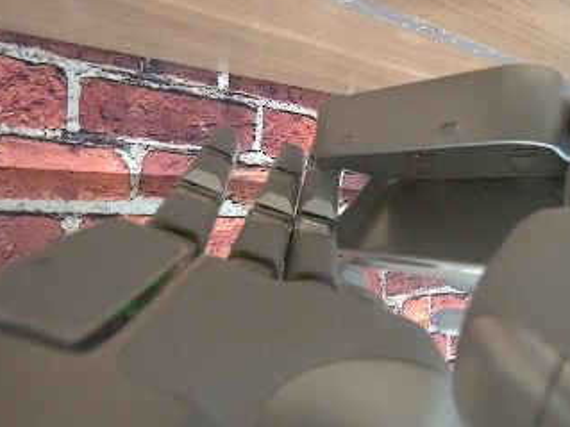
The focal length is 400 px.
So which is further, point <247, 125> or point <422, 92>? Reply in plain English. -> Depth comparison of point <247, 125> and point <422, 92>: the farther is point <247, 125>.
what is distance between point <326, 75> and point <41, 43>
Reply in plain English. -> In the real scene, point <326, 75> and point <41, 43> are separated by 28.2 cm, point to point.
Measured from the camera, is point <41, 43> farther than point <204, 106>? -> No
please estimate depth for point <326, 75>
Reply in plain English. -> Measured from the camera, point <326, 75> is 48.4 cm away.
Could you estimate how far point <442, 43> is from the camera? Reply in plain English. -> Point <442, 43> sits 33.2 cm from the camera.
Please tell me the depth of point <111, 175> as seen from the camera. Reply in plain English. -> Looking through the camera, point <111, 175> is about 46.0 cm away.
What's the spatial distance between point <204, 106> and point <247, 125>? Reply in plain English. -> The distance separating point <204, 106> and point <247, 125> is roughly 5.6 cm.
